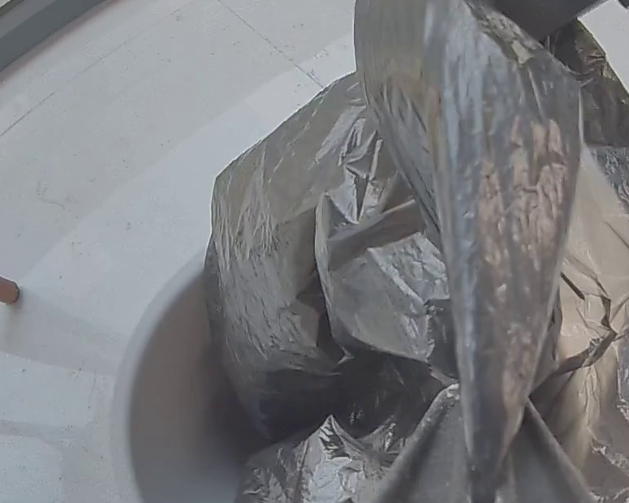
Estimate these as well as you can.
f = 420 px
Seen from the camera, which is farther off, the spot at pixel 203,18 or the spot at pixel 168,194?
the spot at pixel 203,18

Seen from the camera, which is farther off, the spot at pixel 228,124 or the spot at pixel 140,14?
the spot at pixel 140,14

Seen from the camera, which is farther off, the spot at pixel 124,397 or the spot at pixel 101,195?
the spot at pixel 101,195

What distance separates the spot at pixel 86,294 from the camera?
~49.9 centimeters

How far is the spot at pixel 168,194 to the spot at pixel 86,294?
~15.0 centimeters

